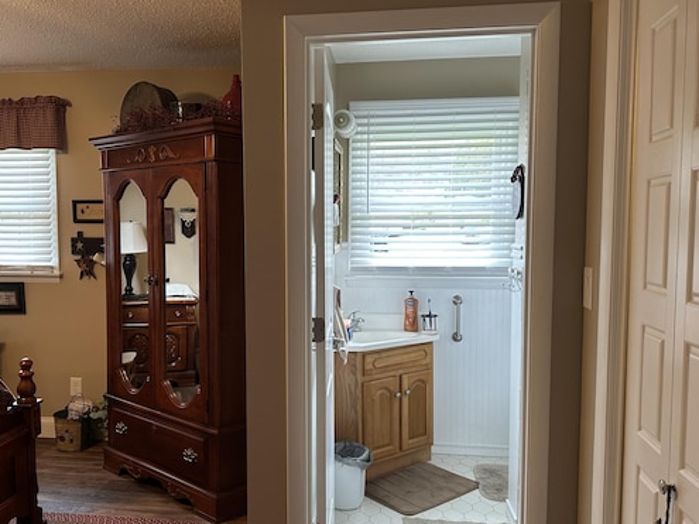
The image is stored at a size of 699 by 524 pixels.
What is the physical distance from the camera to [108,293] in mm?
3023

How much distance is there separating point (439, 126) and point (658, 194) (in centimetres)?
231

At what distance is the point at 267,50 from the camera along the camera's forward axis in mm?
1756

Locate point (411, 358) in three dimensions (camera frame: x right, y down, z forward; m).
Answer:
(0.36, 0.57, 3.25)

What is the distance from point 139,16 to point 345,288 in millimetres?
1940

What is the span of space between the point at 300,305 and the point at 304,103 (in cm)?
64

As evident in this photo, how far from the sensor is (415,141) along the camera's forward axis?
3506mm

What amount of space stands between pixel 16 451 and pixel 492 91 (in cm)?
325

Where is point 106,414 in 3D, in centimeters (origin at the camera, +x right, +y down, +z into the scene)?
(-159, 100, 347)

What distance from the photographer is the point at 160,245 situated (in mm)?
2788

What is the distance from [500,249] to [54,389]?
3.10 m

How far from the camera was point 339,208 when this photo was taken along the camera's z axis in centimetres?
331

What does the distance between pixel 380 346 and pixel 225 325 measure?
2.96 feet

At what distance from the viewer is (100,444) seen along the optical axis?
11.5ft

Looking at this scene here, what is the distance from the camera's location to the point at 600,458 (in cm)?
152

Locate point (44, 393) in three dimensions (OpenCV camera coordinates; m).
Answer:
(-2.09, 0.90, 3.60)

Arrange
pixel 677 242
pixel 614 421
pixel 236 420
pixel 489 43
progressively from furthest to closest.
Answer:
pixel 489 43
pixel 236 420
pixel 614 421
pixel 677 242

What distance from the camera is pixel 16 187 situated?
3531mm

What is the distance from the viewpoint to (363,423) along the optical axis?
3.07 m

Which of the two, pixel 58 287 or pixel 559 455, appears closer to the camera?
pixel 559 455

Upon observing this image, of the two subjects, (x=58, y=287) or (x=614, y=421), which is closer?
(x=614, y=421)

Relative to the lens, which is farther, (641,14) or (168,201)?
(168,201)

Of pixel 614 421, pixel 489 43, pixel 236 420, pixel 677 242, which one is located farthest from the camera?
pixel 489 43
